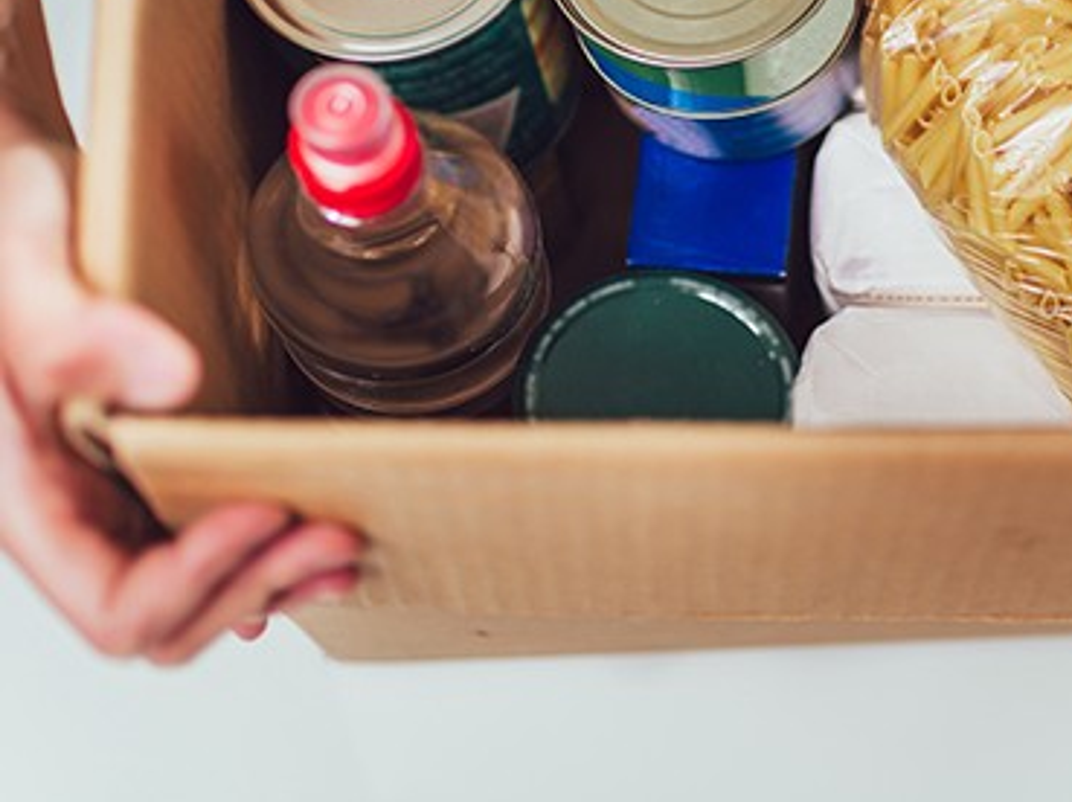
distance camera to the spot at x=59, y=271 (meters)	0.554
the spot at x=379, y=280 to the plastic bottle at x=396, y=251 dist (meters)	0.011
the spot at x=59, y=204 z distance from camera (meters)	0.569
